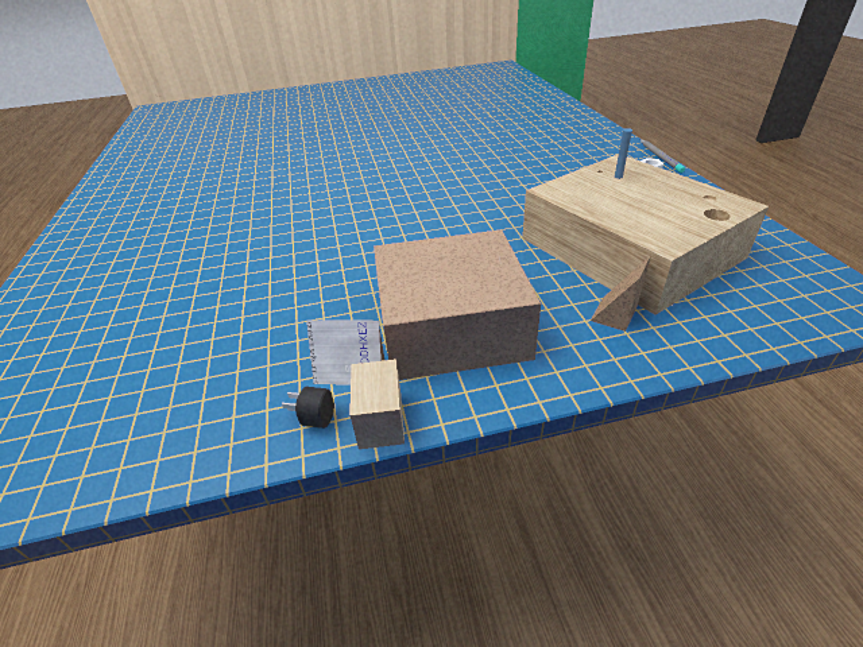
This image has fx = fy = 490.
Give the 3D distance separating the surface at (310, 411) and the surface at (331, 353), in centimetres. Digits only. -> 7.2
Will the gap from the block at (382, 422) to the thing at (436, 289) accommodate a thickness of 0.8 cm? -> yes
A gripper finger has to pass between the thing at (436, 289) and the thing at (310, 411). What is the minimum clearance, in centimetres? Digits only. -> 6.2
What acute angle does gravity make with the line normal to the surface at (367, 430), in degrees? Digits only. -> 90
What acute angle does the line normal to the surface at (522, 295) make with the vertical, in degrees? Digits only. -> 0
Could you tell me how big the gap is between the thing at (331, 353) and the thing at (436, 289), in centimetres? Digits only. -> 0.4
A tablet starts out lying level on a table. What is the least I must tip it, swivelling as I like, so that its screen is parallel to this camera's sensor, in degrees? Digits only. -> 50
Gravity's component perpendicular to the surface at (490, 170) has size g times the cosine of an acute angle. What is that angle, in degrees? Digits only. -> 0
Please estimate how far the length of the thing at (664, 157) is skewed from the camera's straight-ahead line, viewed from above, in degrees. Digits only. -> 6
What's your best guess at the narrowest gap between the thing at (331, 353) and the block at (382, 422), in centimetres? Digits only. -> 1.4
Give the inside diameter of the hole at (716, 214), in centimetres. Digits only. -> 2.8
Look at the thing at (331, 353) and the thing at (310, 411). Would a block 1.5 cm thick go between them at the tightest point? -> yes
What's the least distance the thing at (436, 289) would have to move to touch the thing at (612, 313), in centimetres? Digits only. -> 7.9
